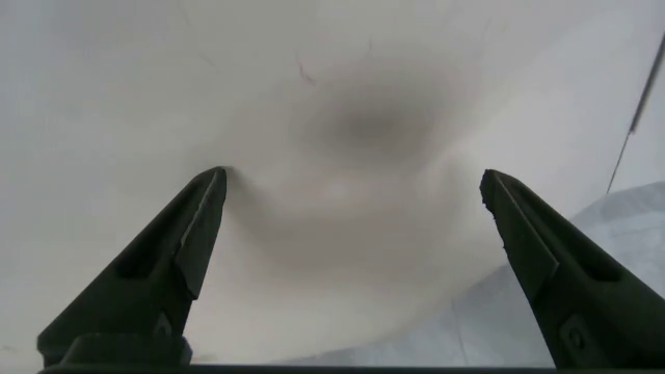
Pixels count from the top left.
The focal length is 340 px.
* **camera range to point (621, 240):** 21.1 inches
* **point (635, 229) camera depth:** 20.9 inches
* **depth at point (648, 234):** 20.4 inches
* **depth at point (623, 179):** 15.8 inches
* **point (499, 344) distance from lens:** 23.6 inches
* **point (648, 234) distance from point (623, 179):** 8.0 inches
